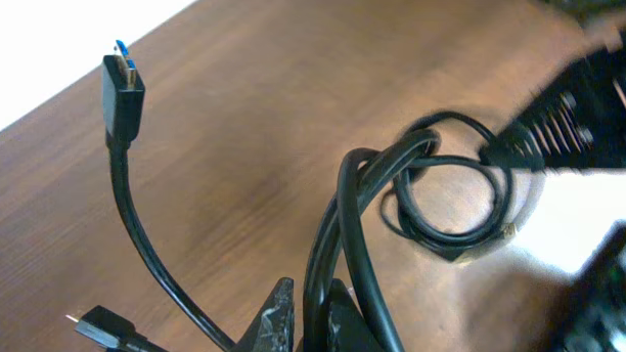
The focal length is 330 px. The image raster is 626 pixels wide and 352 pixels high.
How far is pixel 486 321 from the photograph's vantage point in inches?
14.54

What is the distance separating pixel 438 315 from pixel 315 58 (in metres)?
0.411

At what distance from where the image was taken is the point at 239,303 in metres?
0.398

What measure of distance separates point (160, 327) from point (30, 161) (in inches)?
13.33

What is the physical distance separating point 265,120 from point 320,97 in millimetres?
91

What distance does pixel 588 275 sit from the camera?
381mm

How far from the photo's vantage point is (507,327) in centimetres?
36.5

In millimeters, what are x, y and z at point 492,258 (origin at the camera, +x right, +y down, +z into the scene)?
(217, 100, 396)

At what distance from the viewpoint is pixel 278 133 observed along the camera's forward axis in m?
0.488

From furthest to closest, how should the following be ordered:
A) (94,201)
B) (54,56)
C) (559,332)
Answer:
(54,56) → (94,201) → (559,332)

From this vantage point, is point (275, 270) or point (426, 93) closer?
point (275, 270)

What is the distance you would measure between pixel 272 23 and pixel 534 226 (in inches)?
19.99

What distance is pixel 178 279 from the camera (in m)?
0.414

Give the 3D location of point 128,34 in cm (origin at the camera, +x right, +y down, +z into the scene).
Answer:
(-32.0, -24.5, 57.5)

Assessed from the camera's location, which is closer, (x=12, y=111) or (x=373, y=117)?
(x=373, y=117)

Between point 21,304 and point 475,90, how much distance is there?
0.678 m

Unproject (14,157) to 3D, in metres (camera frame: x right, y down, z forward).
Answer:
(-0.457, -0.029, 0.509)

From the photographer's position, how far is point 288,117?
498 mm

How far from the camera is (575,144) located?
0.612ft

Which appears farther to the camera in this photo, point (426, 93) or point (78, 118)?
point (78, 118)

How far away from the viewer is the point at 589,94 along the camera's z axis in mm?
176

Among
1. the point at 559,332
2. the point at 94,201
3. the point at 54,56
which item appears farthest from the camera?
the point at 54,56

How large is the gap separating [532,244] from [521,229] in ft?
0.067
